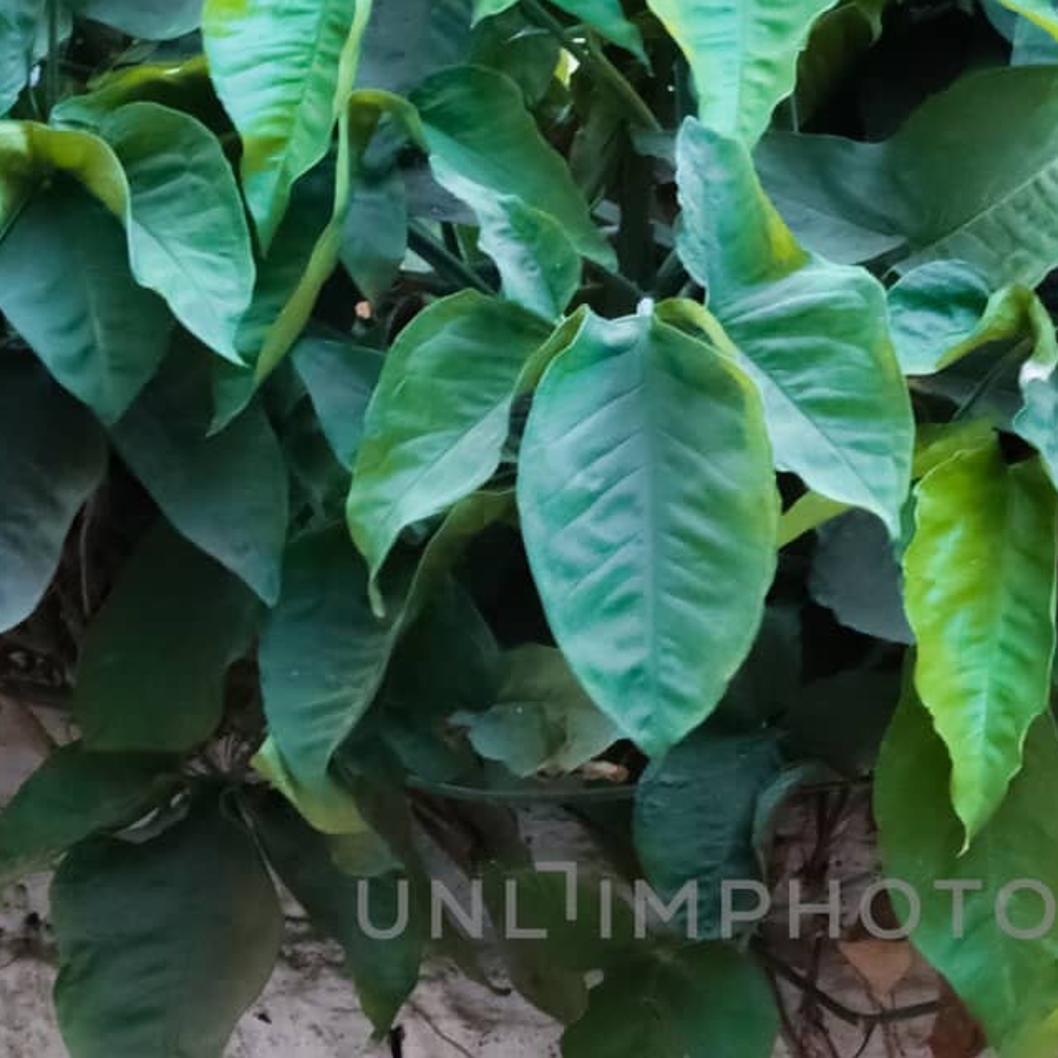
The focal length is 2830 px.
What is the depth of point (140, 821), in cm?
129.4
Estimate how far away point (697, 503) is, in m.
0.95
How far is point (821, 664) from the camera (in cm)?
127.4
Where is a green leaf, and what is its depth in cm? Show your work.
Position in the image: (647, 516)
Edges: (635, 315), (662, 750)
Size in the image = √((662 − 635)² + (750 − 315)²) = 436 px
True size ≈ 14.6 cm
Distance from the camera = focal length × true size ÷ size in the image = 2830 × 14.6 ÷ 436 = 94.8 cm
